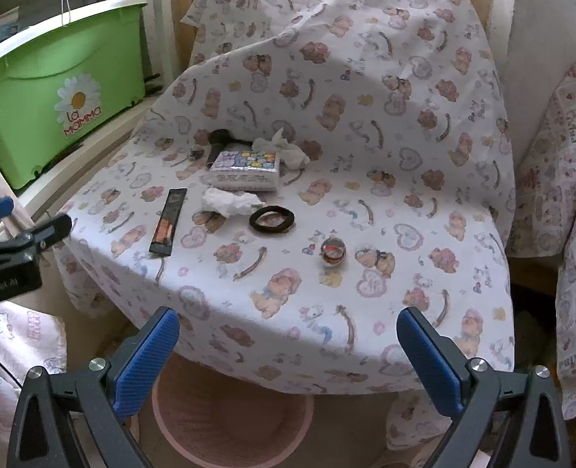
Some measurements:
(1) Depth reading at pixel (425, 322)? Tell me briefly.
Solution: Its depth is about 0.088 metres.
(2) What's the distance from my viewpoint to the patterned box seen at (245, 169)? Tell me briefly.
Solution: 0.266 metres from the camera.
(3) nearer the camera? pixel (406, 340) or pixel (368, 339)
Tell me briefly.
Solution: Pixel (406, 340), by the look of it.
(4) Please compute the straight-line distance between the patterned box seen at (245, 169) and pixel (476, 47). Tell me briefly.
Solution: The distance is about 0.358 metres.
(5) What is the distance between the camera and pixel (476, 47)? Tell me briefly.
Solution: Maybe 0.216 metres.
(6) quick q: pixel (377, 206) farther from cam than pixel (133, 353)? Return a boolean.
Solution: true
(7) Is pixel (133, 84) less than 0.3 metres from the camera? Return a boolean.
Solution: false
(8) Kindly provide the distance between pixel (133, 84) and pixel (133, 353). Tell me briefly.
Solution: Just about 0.629 metres.
